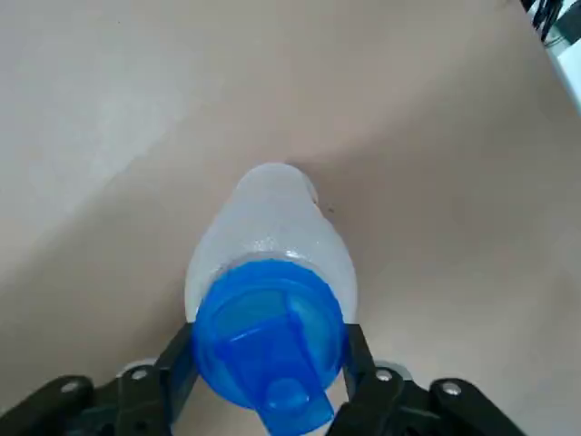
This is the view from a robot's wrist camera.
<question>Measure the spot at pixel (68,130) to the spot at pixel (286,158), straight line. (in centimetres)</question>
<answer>The 3D distance between the spot at pixel (68,130) and the spot at pixel (286,158) comes to 23.6 centimetres.</answer>
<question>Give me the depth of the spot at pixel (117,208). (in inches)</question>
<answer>The camera sees the spot at pixel (117,208) at a depth of 15.7 inches.</answer>
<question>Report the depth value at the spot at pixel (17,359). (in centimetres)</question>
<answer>The spot at pixel (17,359) appears at a camera distance of 43.1 centimetres.</answer>
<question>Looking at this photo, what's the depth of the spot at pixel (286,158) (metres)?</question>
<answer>From the viewpoint of this photo, the spot at pixel (286,158) is 0.400 metres away.</answer>
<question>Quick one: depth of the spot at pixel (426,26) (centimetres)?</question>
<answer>Looking through the camera, the spot at pixel (426,26) is about 37.8 centimetres away.</answer>
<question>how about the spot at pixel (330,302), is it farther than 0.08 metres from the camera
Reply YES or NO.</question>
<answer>YES</answer>
